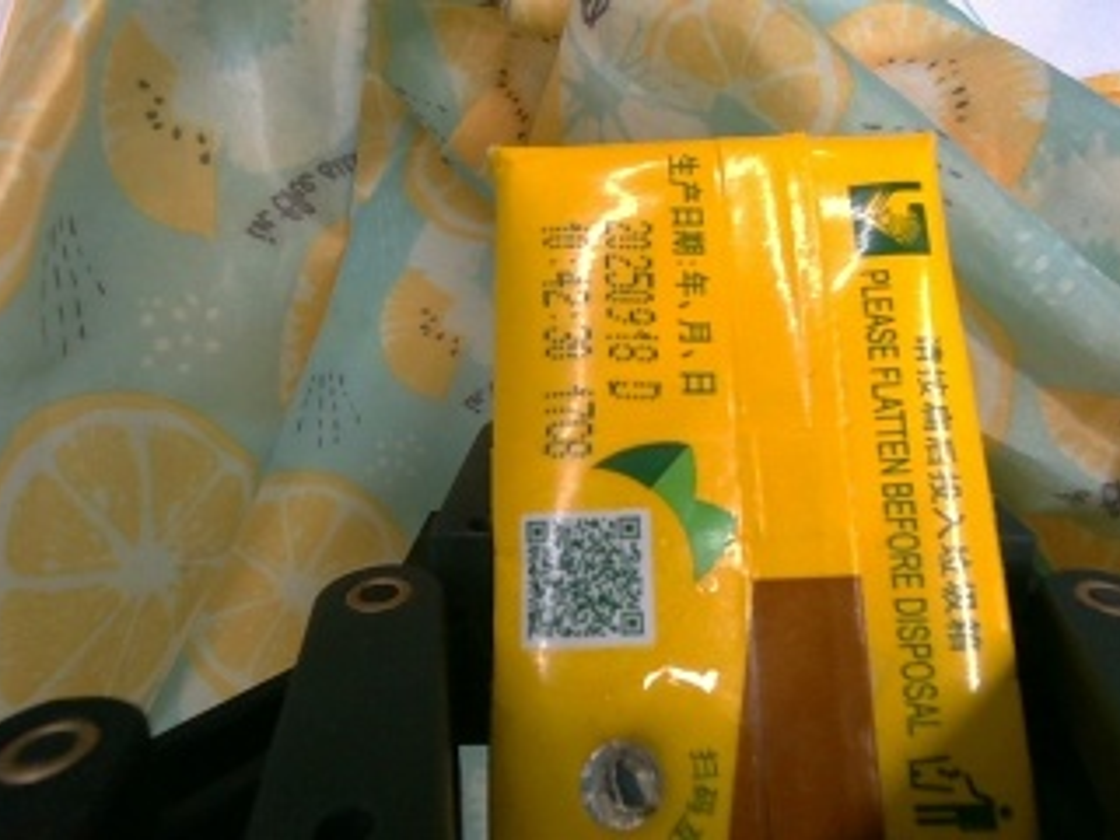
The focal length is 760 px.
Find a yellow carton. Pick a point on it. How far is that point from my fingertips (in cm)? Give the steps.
Where the fingertips would meet: pixel (695, 470), depth ≈ 11.4 cm
Yellow carton: pixel (757, 666), depth ≈ 6.7 cm
Ahead = object depth - fingertip depth = 6.7 - 11.4 = -4.7 cm
Right of the fingertips ≈ 0.2 cm
Down from the fingertips ≈ 1.4 cm
Straight-line distance = √(ahead² + right² + down²) = √((-4.7)² + 0.2² + 1.4²) = 4.9 cm
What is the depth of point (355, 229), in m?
0.177
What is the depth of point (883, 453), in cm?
7.2
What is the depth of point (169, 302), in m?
0.107
